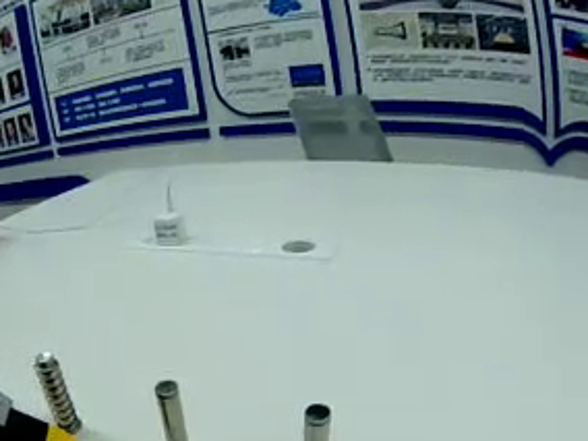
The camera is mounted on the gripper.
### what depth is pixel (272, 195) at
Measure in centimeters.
Looks like 78.5 cm.

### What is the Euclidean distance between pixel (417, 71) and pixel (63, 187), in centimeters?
Just about 248.5 cm.

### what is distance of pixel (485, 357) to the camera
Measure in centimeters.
Around 30.1 cm.

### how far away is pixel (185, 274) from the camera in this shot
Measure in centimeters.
I'd say 46.7 cm.

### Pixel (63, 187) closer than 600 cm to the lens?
yep

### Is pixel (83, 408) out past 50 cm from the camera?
nope

